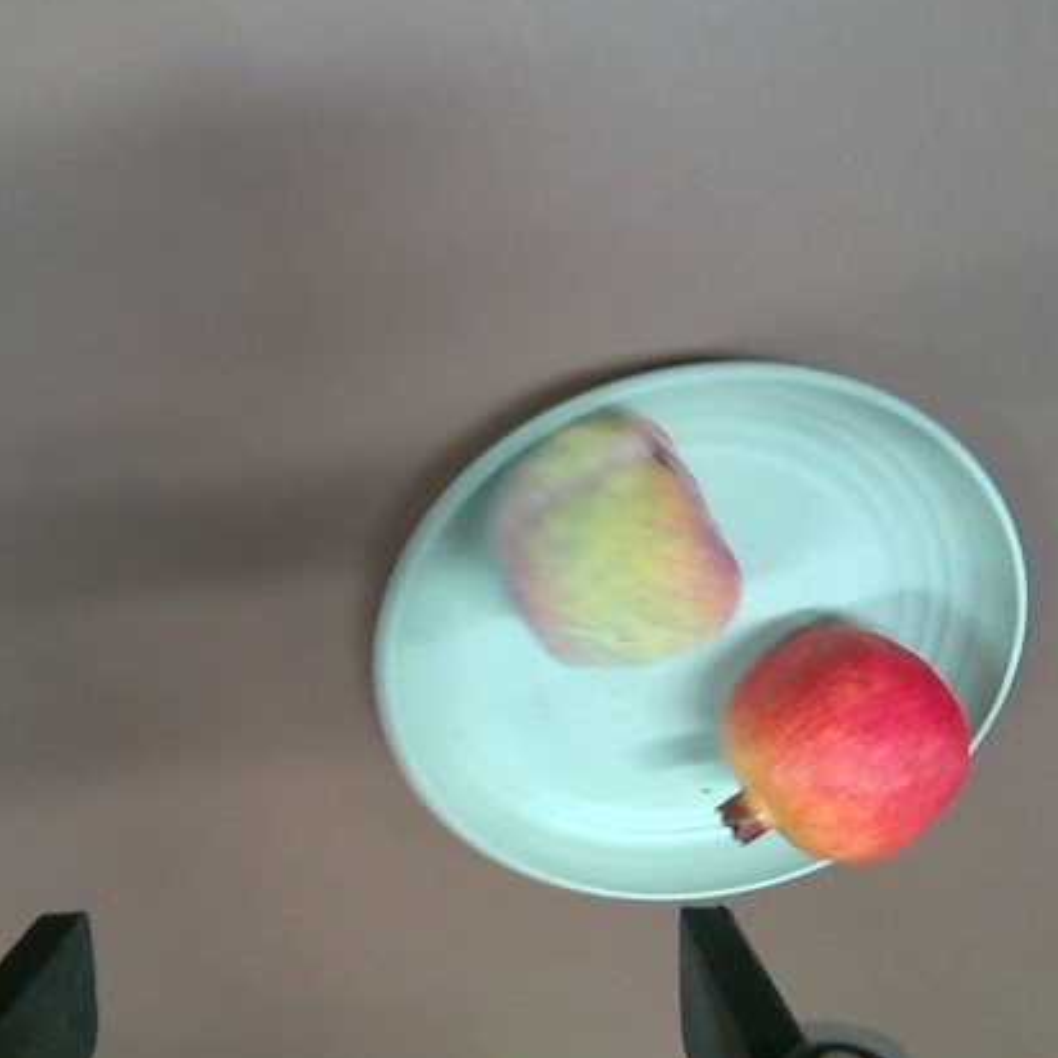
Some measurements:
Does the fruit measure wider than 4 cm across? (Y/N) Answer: Y
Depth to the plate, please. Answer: 33.8 cm
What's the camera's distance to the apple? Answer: 31.2 cm
